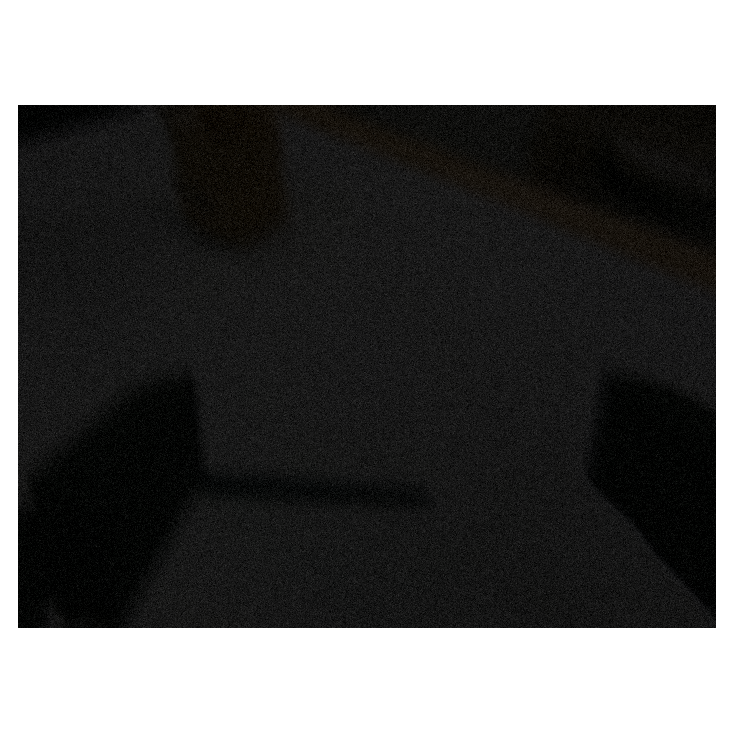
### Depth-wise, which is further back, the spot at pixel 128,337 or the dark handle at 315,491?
Of the pair the spot at pixel 128,337 and the dark handle at 315,491, the one farther out is the spot at pixel 128,337.

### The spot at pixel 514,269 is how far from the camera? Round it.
The camera is separated from the spot at pixel 514,269 by 35 centimeters.

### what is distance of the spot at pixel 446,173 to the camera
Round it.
Measured from the camera, the spot at pixel 446,173 is 48 centimeters away.

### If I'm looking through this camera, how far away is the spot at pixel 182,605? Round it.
Along the camera's viewing axis, the spot at pixel 182,605 is 18 centimeters out.

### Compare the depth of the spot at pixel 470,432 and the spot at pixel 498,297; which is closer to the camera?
Checking the spot at pixel 470,432 against the spot at pixel 498,297, the one with less depth is the spot at pixel 470,432.

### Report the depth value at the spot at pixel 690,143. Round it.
The spot at pixel 690,143 appears at a camera distance of 115 centimeters.

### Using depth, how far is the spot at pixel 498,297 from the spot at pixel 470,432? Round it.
The spot at pixel 470,432 lies at a distance from the spot at pixel 498,297 of about 12 centimeters.

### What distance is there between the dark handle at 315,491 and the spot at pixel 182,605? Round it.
The dark handle at 315,491 and the spot at pixel 182,605 sit about 7 centimeters from each other.

